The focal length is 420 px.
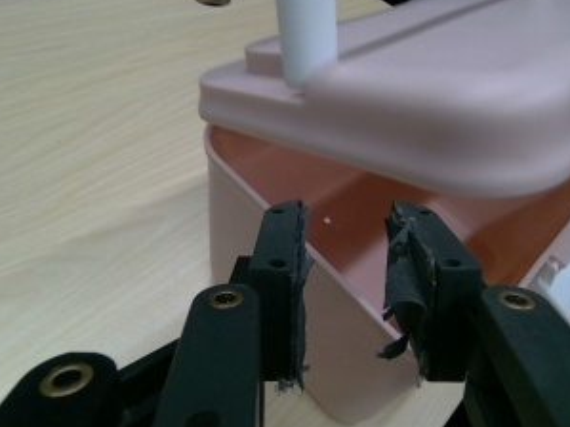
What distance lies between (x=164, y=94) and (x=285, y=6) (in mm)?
317

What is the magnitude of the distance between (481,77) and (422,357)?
82 mm

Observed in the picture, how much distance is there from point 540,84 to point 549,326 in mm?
81

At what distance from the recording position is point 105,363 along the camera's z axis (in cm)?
6.2

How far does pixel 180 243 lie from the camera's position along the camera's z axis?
0.311m

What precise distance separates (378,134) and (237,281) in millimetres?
72

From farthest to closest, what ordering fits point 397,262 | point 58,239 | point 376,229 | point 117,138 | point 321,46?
point 117,138 > point 376,229 > point 58,239 > point 321,46 > point 397,262

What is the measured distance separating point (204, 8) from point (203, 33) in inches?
2.44

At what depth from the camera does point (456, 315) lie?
0.249 feet

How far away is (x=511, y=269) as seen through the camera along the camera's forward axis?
0.315m

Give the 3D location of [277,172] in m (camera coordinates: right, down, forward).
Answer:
(-0.005, -0.029, 0.300)

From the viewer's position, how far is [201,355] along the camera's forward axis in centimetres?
5.9

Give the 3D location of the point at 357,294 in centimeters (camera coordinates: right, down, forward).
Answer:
(2.8, 3.1, 15.9)

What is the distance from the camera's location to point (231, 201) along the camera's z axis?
204 millimetres

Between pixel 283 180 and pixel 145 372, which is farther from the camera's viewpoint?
pixel 283 180

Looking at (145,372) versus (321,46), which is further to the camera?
(321,46)

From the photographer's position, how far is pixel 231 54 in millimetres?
481

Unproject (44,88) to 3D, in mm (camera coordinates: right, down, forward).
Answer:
(-221, -115, 396)

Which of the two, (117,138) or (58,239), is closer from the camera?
(58,239)

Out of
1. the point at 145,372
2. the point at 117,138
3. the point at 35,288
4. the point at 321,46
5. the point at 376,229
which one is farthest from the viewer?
the point at 117,138

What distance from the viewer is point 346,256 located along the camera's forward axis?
322 mm

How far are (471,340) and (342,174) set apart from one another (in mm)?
303

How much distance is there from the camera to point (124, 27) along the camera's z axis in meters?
0.482
